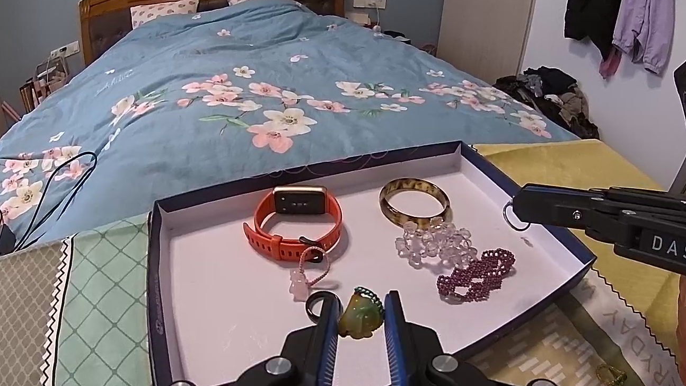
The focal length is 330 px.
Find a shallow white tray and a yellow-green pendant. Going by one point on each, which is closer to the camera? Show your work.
Shallow white tray: at (229, 301), depth ≈ 19.5 cm
Yellow-green pendant: at (362, 326), depth ≈ 11.9 cm
Depths: 11.9 < 19.5
Closer: yellow-green pendant
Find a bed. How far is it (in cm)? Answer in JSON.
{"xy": [249, 79], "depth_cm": 72.7}
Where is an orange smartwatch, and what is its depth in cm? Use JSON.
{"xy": [298, 222], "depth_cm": 25.7}
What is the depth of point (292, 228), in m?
0.251
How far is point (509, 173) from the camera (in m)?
0.346
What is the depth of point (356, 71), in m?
0.929
